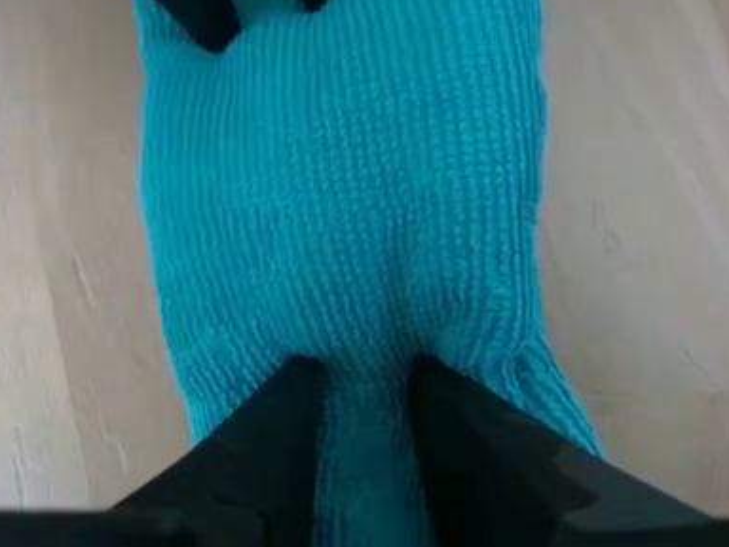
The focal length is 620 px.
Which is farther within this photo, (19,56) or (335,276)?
(19,56)

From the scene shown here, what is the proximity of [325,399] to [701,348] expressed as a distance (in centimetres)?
6.2

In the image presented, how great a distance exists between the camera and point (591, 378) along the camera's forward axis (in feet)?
0.354

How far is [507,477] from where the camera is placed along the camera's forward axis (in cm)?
6.9

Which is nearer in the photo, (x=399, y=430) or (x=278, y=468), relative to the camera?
(x=278, y=468)

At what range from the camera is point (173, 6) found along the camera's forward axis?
0.110 m

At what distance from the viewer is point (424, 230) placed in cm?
10.6

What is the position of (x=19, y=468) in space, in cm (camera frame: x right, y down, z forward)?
(-7.3, 4.1, 12.3)

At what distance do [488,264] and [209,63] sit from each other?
0.064 meters

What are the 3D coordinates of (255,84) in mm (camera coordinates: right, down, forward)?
(-20, -35, 114)

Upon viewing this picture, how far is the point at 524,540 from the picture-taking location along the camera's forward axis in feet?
0.213

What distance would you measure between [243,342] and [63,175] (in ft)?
0.180

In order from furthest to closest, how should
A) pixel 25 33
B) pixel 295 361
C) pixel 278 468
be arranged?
pixel 25 33, pixel 295 361, pixel 278 468

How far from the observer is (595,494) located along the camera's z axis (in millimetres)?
63

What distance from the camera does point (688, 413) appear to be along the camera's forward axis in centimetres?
10.5

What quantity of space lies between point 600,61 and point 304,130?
0.052m

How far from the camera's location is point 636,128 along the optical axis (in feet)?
0.356

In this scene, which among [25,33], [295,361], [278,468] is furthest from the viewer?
[25,33]

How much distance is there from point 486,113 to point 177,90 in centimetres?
5.8

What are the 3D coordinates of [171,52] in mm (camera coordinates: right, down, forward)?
(-38, -43, 118)

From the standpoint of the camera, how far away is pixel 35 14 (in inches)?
4.99

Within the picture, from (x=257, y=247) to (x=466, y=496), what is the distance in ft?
0.181
